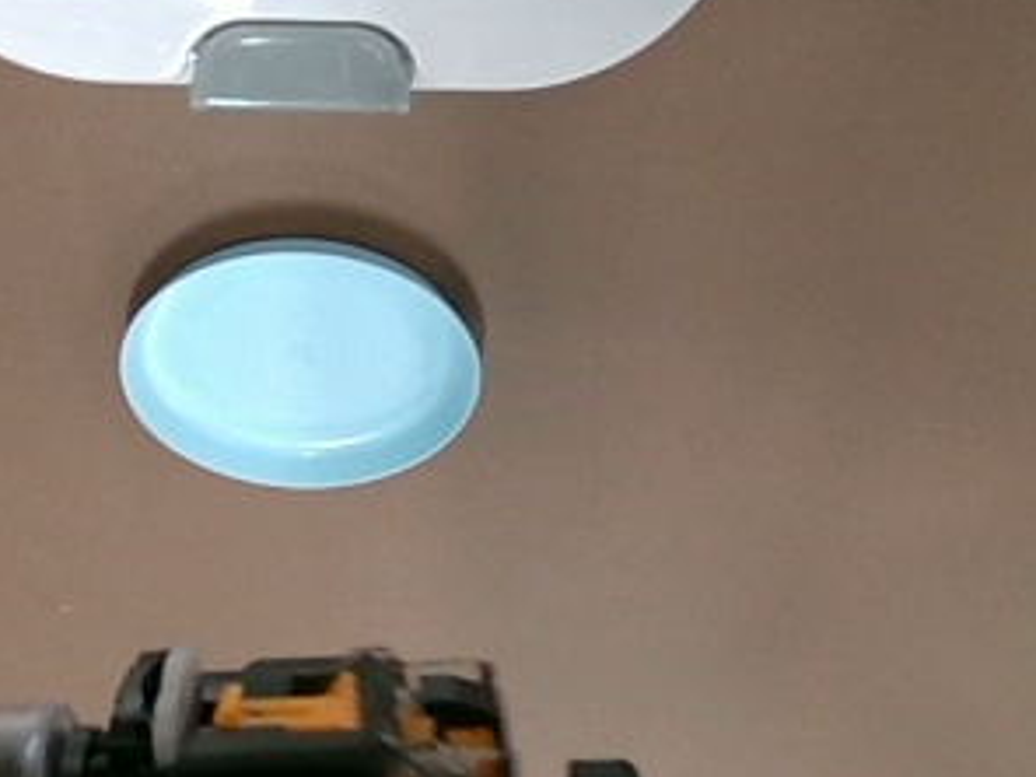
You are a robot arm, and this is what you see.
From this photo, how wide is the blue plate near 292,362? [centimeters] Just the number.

18.3

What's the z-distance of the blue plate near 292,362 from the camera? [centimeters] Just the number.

70.6

